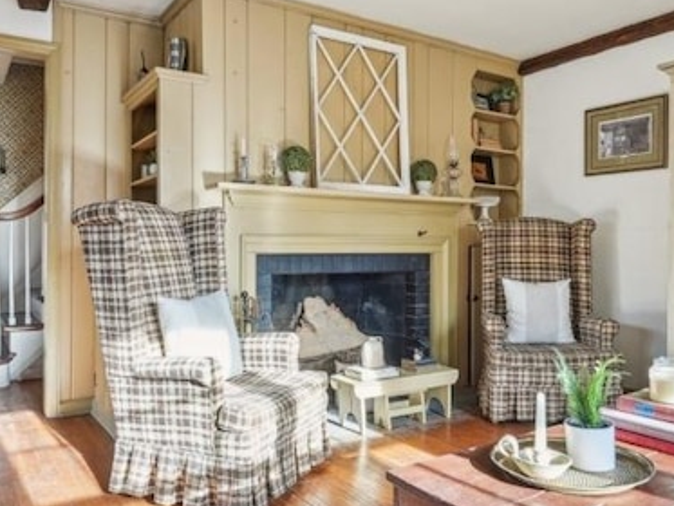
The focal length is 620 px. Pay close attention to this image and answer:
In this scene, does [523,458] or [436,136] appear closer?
[523,458]

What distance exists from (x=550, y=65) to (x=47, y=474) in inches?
161

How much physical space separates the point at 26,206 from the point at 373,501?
4.11 metres

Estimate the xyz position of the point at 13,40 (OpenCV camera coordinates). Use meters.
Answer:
(-1.79, -1.17, 3.46)

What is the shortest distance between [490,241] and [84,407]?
2.70 m

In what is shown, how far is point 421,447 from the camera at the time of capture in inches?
119

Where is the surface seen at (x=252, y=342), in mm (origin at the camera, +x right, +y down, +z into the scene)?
(-391, 414, 2844)

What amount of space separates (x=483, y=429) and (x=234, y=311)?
1.51 meters

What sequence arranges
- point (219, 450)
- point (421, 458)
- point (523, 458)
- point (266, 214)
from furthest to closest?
point (266, 214) > point (421, 458) > point (219, 450) > point (523, 458)

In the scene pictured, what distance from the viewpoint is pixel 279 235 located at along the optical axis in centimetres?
350

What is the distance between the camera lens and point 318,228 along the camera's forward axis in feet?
11.9

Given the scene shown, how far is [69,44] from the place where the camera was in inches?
142

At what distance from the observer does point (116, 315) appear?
2.50 metres

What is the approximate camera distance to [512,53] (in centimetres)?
456

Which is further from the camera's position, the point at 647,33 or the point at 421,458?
the point at 647,33

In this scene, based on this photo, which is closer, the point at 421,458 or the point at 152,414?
the point at 152,414

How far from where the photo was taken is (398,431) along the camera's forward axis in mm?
3297

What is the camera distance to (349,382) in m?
3.20

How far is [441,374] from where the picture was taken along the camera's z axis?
3.41m

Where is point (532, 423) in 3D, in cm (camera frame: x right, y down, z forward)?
(112, 98, 350)

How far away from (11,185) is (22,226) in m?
0.42

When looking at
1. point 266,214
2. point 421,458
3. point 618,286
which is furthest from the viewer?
point 618,286

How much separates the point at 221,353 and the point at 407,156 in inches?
79.8
